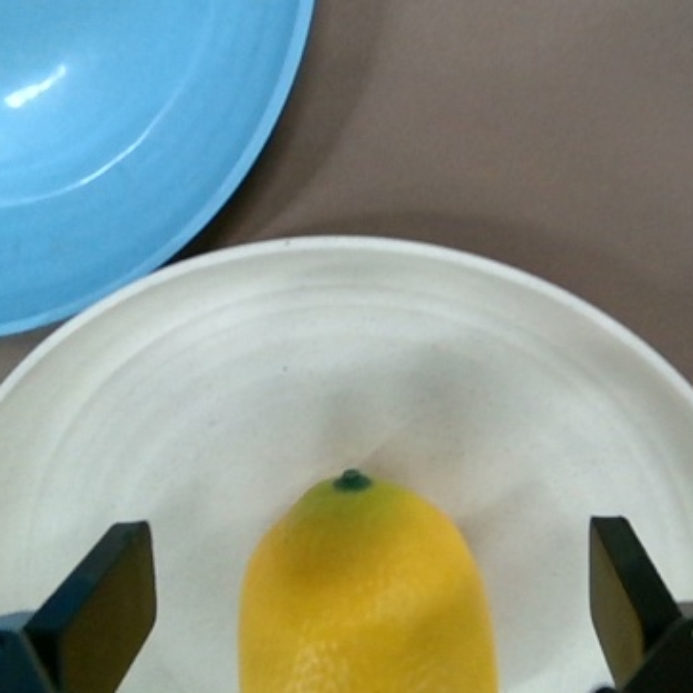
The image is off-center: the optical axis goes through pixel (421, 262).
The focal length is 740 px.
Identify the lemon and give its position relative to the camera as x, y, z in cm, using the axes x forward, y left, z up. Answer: (15.6, 1.2, -7.5)
